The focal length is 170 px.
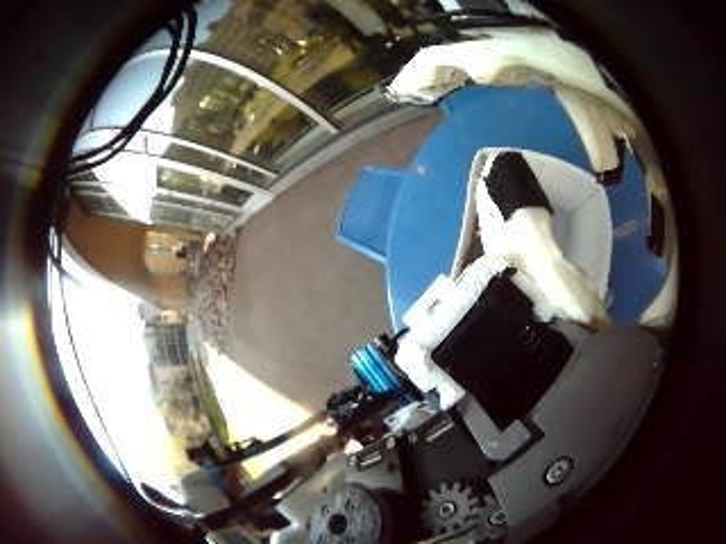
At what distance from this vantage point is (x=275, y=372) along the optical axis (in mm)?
2175

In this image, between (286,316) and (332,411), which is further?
(286,316)

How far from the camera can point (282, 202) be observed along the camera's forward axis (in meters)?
2.278

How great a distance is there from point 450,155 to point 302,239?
1798 millimetres

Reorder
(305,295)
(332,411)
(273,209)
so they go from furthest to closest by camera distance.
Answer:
(273,209)
(305,295)
(332,411)

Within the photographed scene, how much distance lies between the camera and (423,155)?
16.19 inches

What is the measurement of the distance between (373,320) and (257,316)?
2169 mm

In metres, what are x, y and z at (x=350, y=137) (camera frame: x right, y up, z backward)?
(-0.108, 1.255, -1.414)

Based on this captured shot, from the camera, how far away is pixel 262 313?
2.419 metres

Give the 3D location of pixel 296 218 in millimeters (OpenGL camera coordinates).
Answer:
(-817, 605, -2029)

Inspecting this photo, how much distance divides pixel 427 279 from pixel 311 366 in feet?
6.111

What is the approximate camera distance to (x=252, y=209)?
8.765 feet

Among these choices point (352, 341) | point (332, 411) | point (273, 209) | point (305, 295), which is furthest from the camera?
point (273, 209)

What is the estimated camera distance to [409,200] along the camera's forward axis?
43.0 cm

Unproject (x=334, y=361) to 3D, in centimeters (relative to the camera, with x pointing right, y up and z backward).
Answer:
(-26.6, -92.9, -155.7)

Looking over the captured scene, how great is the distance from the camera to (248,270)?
2814mm

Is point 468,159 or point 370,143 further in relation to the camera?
point 370,143

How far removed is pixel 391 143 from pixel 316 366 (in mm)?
2345

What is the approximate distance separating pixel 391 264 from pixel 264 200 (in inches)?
109.78

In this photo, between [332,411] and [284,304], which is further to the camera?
[284,304]

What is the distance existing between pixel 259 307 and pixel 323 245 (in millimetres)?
1678

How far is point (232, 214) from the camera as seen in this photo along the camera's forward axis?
2.876 m

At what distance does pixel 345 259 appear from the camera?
1547 mm
